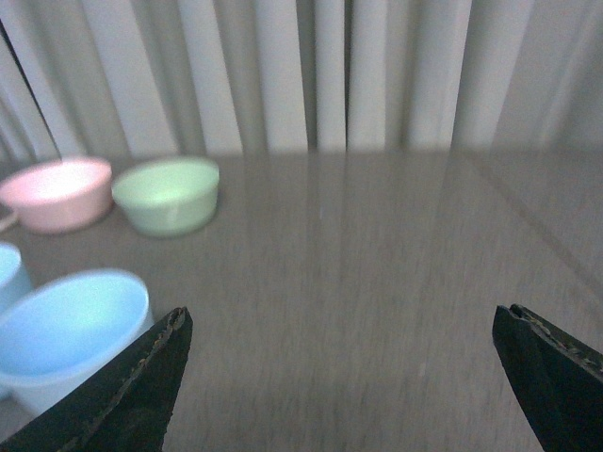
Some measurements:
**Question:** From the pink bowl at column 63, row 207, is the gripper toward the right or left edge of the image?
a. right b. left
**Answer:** a. right

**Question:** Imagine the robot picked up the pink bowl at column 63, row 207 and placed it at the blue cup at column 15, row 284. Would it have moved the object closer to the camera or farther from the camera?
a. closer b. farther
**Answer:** a. closer

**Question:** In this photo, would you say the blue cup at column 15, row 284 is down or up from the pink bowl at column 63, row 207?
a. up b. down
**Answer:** b. down

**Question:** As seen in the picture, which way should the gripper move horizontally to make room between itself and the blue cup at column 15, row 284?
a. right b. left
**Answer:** a. right

